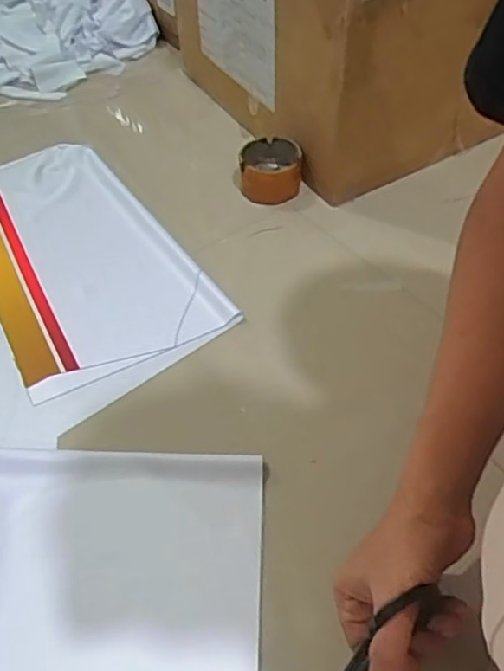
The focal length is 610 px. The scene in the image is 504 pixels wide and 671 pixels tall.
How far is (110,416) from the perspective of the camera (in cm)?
59.8

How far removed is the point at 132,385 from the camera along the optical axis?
0.63m

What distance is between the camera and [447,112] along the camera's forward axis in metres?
0.80

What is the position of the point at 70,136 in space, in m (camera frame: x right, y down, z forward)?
(-0.299, -0.325, 1.021)

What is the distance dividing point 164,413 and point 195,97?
2.028 feet

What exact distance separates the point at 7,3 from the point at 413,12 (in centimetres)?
80.4

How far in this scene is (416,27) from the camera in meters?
0.68

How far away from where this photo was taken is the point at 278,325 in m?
0.67

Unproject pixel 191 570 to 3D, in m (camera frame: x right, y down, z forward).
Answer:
(-0.050, 0.198, 0.496)

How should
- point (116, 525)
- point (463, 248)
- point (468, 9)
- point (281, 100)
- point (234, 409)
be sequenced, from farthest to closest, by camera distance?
point (281, 100)
point (468, 9)
point (234, 409)
point (116, 525)
point (463, 248)

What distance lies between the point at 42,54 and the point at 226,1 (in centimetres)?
37.4

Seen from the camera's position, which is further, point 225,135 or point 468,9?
point 225,135

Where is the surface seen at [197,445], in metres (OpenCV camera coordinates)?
(-0.052, 0.105, 0.572)

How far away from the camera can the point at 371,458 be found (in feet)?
1.87

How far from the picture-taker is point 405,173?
848mm

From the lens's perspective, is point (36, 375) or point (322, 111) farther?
point (322, 111)

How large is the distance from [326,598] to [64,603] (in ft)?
0.71

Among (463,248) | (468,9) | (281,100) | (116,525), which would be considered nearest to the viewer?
(463,248)

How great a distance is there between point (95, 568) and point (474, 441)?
1.054 ft

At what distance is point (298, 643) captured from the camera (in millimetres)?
462

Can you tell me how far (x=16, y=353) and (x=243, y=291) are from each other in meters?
0.26

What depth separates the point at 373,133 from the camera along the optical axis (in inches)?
30.19

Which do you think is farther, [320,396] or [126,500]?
[320,396]
